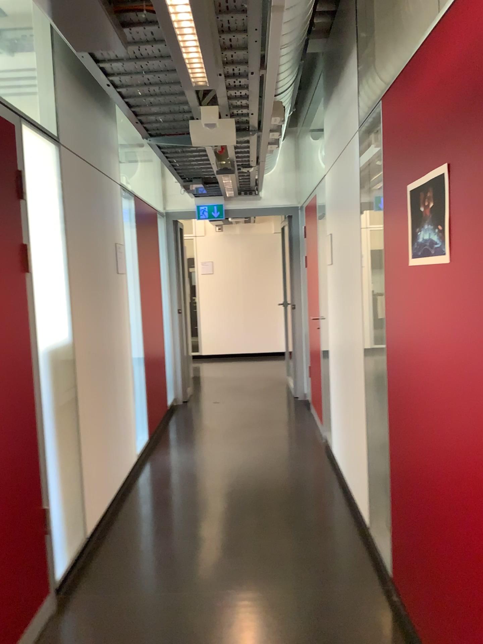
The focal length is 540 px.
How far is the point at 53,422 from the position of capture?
246 cm

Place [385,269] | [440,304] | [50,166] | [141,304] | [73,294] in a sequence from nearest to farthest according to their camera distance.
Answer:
[440,304]
[385,269]
[50,166]
[73,294]
[141,304]

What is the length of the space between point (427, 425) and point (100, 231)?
7.86ft

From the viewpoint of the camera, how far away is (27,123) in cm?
236

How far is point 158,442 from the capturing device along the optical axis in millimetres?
4676

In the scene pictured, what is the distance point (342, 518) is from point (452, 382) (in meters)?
1.88

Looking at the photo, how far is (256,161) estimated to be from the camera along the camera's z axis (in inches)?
175

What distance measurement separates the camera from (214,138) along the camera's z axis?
291cm

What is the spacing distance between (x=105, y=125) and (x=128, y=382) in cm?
181

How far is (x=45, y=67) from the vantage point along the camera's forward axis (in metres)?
2.67

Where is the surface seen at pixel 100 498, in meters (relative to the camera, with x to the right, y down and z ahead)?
(-0.84, 1.05, 3.18)

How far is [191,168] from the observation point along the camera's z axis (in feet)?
14.1

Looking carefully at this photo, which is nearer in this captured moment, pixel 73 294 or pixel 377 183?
pixel 377 183

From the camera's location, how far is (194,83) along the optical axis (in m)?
2.20

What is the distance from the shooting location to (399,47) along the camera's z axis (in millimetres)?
2396

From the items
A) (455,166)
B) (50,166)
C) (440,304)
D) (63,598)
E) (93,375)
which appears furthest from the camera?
(93,375)

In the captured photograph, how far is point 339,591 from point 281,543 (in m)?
0.50

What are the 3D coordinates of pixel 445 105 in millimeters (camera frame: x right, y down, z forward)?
(560, -592, 1487)

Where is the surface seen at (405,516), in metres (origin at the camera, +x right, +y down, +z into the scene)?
(0.62, 0.75, 2.06)

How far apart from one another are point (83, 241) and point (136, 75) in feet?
3.47

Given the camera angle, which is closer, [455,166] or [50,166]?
[455,166]

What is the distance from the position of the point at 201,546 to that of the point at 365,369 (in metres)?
1.28

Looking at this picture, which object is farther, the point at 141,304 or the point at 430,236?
the point at 141,304
